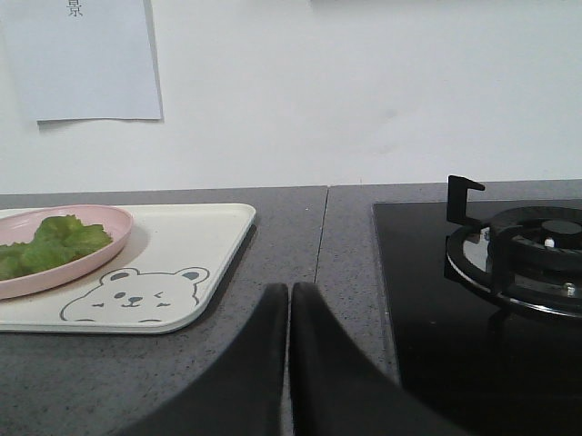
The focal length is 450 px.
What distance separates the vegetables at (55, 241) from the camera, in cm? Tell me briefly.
From where the picture was taken, the vegetables at (55, 241) is about 47.1 cm away.

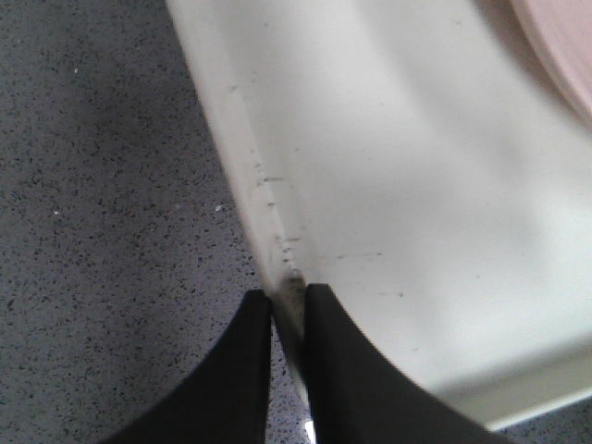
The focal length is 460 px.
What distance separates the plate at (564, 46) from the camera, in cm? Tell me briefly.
From where the picture was taken, the plate at (564, 46) is about 11.1 cm away.

